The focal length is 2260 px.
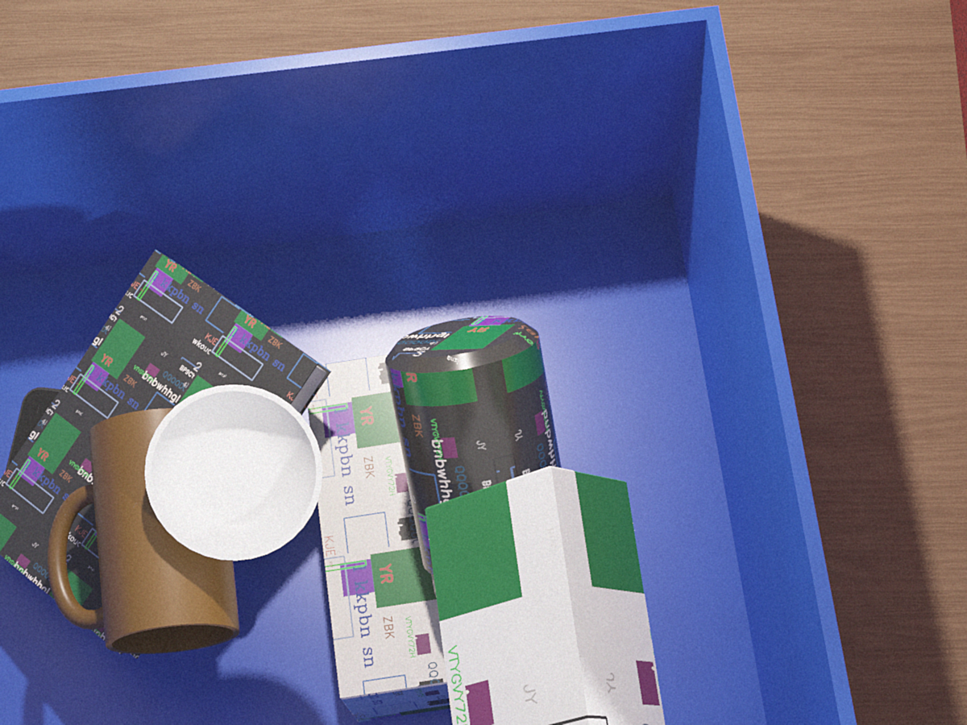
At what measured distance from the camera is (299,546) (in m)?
1.281

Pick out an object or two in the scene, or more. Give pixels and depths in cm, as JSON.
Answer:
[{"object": "box", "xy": [374, 551], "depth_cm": 120.9}]

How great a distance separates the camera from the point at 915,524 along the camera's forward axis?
1290 millimetres

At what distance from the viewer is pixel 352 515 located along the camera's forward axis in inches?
47.91

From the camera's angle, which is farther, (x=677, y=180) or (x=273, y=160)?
(x=677, y=180)

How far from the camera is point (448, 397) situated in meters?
1.107

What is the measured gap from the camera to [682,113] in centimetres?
125.3

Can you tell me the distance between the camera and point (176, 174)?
4.067 feet

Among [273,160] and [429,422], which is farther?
[273,160]

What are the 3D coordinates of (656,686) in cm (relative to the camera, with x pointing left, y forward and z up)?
(-8.0, 105.0, -15.1)

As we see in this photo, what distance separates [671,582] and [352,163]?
29.6 cm

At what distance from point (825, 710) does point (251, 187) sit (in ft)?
1.453

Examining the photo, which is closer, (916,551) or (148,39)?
(916,551)

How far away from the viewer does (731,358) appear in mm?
1211

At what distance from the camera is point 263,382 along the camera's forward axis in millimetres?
1193

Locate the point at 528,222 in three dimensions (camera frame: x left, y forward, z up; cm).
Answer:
(-2.7, 135.1, 8.4)

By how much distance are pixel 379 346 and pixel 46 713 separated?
0.927ft

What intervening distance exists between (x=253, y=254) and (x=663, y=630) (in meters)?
0.330
